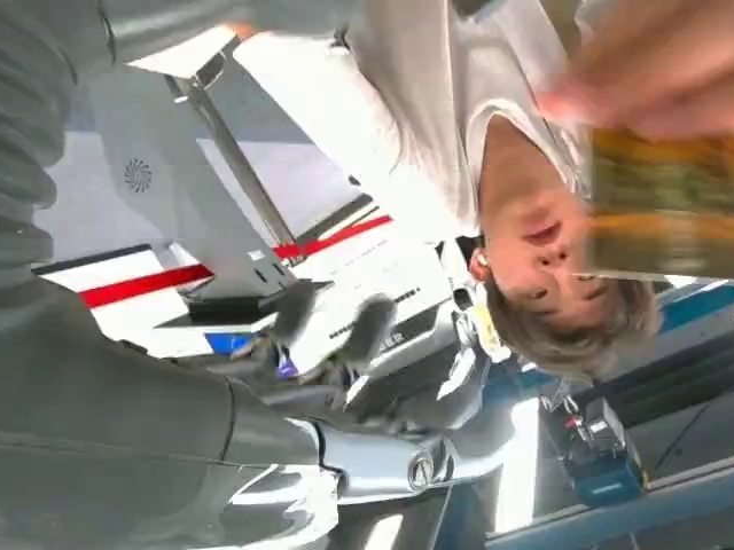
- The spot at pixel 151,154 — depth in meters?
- Approximately 1.38 m
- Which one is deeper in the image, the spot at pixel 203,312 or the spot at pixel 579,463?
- The spot at pixel 579,463
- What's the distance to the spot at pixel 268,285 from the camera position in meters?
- Approximately 1.52 m
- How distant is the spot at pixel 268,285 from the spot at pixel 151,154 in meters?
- Approximately 0.49 m
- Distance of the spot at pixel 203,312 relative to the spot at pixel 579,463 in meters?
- Approximately 1.66 m
